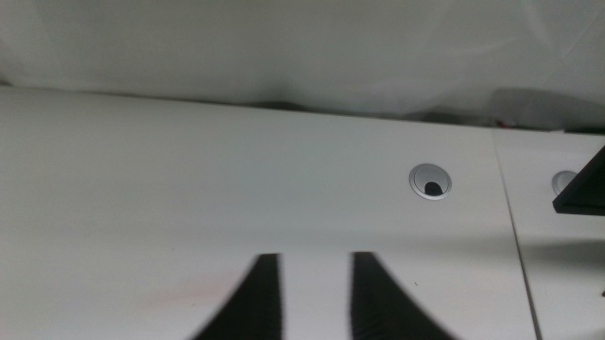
Can you tell whether the round metal grommet at 429,178 is broader than 3 cm? -> Yes
